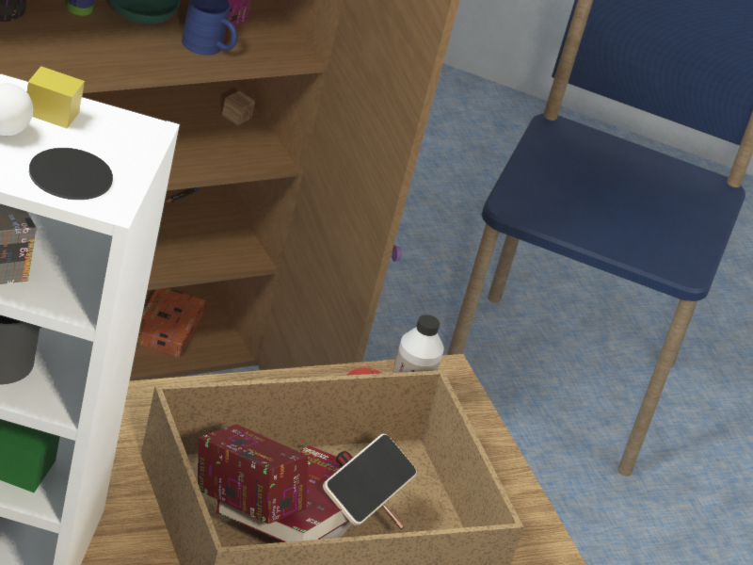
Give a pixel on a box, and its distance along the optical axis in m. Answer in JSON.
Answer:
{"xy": [252, 473], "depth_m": 2.889}

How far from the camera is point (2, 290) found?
258.4 cm

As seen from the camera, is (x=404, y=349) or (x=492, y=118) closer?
(x=404, y=349)

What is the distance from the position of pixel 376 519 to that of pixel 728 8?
169.3 centimetres

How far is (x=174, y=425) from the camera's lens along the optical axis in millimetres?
2970

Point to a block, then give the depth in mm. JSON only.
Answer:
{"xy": [55, 97], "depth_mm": 2578}

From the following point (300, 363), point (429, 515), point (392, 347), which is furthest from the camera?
point (392, 347)

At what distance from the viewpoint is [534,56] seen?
5547mm

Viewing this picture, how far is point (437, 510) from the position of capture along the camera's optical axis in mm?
3125

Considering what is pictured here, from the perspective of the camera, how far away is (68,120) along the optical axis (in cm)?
258.9

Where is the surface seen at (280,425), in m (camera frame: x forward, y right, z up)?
(3.129, -0.126, -0.188)

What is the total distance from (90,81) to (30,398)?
139.9 cm

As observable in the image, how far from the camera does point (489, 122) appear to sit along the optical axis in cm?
546.8

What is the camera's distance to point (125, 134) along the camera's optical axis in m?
2.613

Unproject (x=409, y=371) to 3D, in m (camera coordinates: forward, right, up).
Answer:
(3.244, 0.046, -0.121)

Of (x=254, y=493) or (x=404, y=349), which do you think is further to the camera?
(x=404, y=349)

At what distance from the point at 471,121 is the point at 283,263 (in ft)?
3.743

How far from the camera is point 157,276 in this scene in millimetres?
4355

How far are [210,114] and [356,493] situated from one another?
1.557 meters
